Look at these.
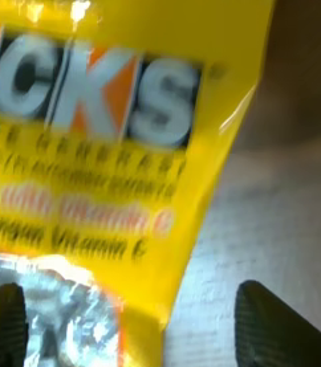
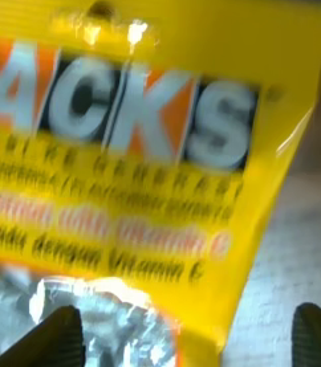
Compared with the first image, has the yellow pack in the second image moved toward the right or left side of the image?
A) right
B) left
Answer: A
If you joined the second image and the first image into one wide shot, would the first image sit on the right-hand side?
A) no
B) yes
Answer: B
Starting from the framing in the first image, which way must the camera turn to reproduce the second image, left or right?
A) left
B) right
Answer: A
